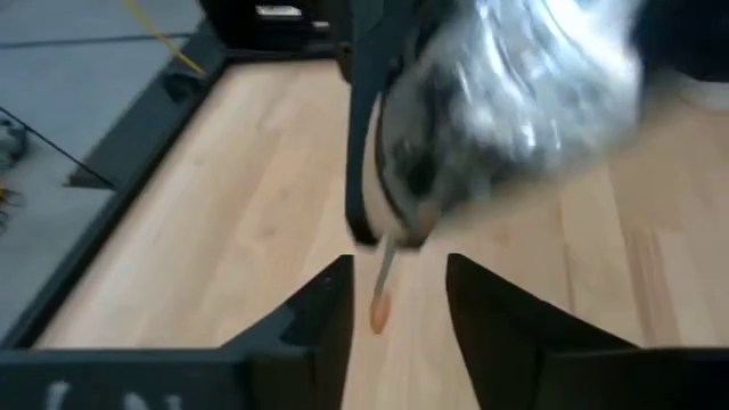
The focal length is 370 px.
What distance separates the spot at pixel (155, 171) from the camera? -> 48.9 cm
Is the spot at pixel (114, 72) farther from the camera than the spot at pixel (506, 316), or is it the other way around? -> The spot at pixel (114, 72)
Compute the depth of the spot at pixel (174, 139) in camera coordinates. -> 51.8 cm
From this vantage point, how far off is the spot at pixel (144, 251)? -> 41.1 cm
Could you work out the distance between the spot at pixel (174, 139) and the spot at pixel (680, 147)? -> 59.9 cm
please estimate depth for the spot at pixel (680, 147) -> 35.2 cm
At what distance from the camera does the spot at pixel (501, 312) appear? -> 7.0 cm
